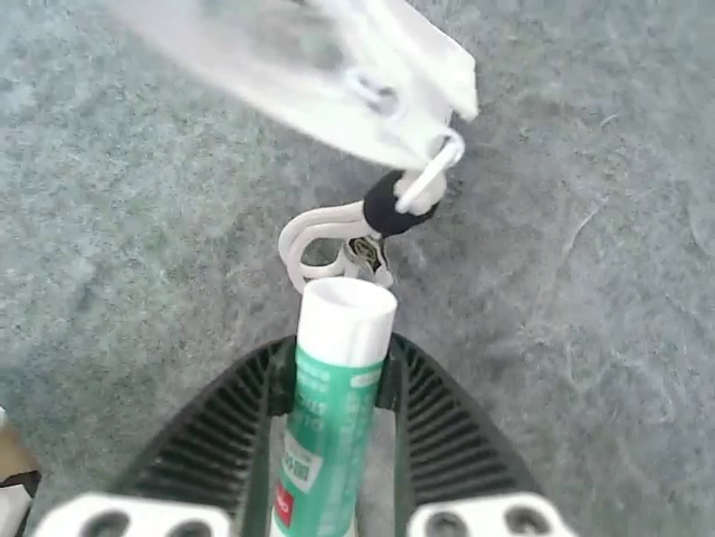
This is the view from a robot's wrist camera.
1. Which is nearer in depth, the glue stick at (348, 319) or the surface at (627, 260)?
glue stick at (348, 319)
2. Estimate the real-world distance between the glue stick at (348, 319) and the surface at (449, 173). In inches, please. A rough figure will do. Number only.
7
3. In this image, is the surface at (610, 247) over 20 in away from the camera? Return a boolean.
false
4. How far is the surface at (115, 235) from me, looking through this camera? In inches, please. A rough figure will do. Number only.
10
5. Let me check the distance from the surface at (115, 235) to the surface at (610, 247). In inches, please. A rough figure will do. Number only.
10
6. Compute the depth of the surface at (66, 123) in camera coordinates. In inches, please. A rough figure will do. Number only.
10
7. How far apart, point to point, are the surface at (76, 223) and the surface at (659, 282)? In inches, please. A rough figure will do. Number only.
12
